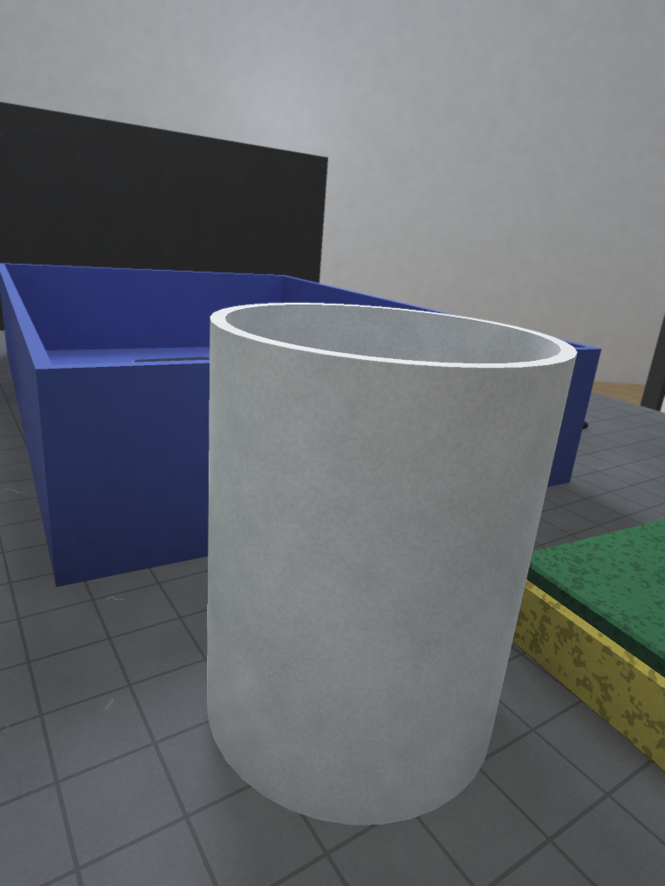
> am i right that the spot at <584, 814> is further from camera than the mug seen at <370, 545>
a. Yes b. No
a
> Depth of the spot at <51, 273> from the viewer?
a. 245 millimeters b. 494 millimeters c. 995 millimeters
b
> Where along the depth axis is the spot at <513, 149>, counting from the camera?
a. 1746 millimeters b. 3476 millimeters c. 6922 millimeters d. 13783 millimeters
b
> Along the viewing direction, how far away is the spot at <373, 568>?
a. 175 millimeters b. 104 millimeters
b
